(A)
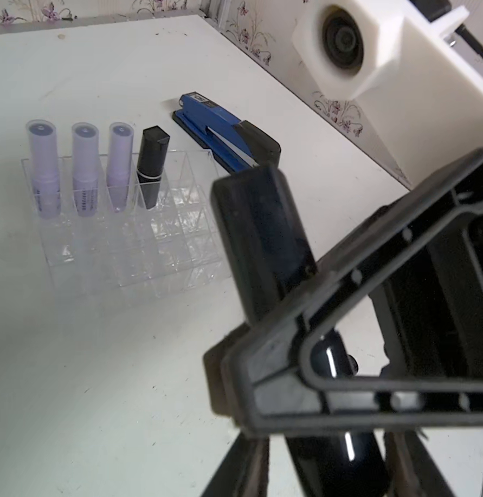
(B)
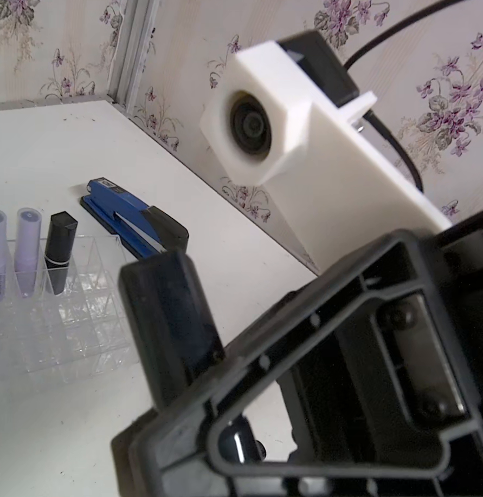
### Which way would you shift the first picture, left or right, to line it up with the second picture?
left

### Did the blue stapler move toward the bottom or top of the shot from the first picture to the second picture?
bottom

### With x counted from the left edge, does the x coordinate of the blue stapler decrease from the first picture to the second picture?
yes

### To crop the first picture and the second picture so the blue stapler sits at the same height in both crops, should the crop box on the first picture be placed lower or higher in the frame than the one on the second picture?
higher

